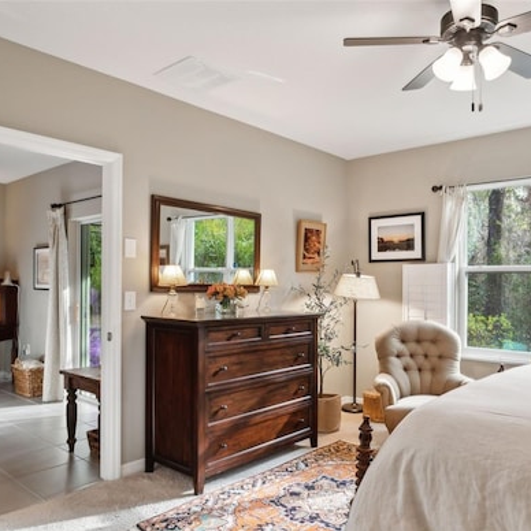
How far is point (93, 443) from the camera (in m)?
3.683
